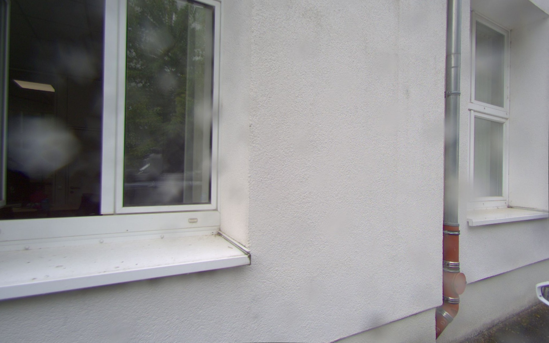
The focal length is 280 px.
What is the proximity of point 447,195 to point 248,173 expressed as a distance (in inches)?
66.9

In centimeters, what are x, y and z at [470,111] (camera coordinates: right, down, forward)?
(226, -70, 329)

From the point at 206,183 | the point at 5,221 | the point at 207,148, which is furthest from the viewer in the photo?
the point at 5,221

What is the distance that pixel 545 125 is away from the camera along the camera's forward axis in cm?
343

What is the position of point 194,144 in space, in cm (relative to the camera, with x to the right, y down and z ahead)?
(-59, -20, 201)

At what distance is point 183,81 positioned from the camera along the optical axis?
7.05 feet

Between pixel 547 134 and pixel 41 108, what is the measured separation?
10.2 metres

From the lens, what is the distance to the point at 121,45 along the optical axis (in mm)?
1404

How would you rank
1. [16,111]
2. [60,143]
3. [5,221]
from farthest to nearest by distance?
[16,111] → [60,143] → [5,221]

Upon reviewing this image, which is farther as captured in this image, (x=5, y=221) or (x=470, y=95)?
(x=470, y=95)

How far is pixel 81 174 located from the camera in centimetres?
525

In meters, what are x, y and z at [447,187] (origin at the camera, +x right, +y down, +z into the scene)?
(1.35, 0.10, 2.21)

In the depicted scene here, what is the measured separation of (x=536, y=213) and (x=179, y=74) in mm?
4054

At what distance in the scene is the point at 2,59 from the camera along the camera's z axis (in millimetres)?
1558

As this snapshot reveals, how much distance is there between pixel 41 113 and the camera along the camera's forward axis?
7231 millimetres

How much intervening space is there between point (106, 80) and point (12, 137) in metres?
7.54

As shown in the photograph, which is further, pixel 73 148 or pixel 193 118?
pixel 73 148

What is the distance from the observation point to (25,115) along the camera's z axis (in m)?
6.87

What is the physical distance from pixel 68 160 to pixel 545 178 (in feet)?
24.0

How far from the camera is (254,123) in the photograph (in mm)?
1478

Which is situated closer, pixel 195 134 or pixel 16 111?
pixel 195 134

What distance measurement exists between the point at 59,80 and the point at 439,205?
6245 millimetres

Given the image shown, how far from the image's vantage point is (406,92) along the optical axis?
75.6 inches
